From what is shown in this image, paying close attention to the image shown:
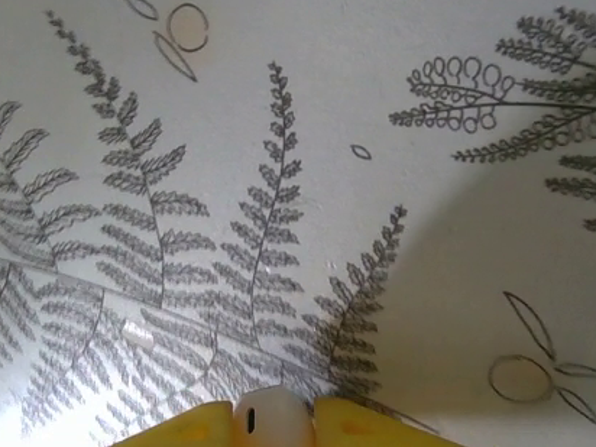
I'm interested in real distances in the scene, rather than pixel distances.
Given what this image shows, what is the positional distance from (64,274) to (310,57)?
0.218 ft

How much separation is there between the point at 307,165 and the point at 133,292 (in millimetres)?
44

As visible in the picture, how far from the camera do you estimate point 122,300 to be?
10.8 centimetres

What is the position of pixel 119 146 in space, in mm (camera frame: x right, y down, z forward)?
(-32, -14, 98)

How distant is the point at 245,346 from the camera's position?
0.101 meters

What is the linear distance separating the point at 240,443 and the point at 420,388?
30mm

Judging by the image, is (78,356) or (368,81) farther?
(78,356)

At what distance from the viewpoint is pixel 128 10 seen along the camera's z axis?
0.091 m

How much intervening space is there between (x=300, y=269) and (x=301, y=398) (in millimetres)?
24

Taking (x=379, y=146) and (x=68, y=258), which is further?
(x=68, y=258)

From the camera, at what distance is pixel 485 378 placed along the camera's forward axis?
3.43 inches

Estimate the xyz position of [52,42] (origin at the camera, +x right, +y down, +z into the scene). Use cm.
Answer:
(-4.4, -3.2, 9.7)

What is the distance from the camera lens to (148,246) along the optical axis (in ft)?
0.335

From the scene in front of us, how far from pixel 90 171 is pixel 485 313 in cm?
7.2

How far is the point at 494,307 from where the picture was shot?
8.4cm

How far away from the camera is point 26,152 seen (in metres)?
0.106

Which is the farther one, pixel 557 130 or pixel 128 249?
pixel 128 249

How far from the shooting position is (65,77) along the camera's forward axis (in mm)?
99

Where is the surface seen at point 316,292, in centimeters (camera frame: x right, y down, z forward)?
(0.3, 1.1, 9.3)

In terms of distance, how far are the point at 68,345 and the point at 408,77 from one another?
8.7cm

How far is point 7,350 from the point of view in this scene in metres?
0.124
